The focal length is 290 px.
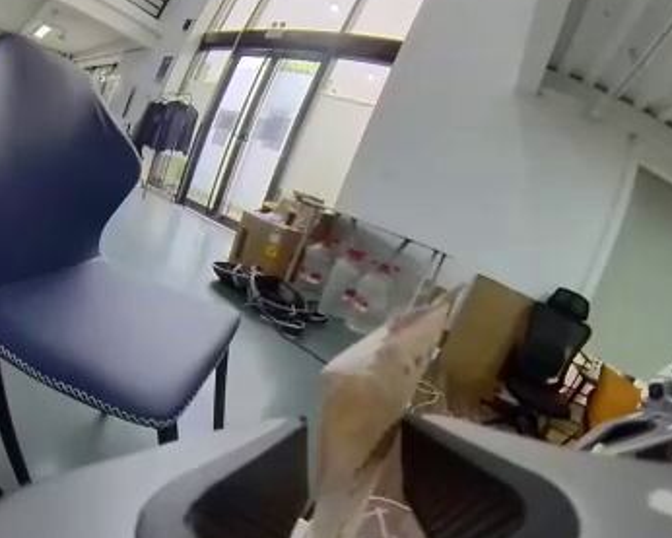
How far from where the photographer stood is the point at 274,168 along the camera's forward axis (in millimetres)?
3332

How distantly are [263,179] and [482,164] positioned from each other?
243.6 cm

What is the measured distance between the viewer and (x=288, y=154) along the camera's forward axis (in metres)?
3.28

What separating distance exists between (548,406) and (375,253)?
165.2 cm

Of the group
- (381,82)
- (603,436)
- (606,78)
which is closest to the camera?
(603,436)

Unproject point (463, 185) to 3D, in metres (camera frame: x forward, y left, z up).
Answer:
(2.303, -1.069, 0.718)

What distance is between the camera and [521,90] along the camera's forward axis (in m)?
2.04

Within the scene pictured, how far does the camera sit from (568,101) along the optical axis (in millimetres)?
1897

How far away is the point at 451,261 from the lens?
7.737 ft

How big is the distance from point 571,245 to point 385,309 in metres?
1.64

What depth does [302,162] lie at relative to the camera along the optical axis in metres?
3.22

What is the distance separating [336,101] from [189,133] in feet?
6.88

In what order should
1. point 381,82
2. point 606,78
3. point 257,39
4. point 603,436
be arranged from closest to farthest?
point 603,436 < point 606,78 < point 381,82 < point 257,39

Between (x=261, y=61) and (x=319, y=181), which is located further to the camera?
(x=261, y=61)

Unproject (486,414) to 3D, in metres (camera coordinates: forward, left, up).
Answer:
(1.900, -1.124, -1.106)

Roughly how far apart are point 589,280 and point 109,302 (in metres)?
2.85

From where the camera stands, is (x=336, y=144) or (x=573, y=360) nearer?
(x=573, y=360)

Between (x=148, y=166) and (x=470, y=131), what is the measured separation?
14.687 feet

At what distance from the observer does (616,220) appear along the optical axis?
179.2cm

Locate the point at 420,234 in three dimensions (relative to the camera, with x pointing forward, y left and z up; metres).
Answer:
(2.456, -0.727, 0.306)

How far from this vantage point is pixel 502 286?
2157mm

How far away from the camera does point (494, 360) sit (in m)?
2.13

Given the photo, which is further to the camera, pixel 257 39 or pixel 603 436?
pixel 257 39
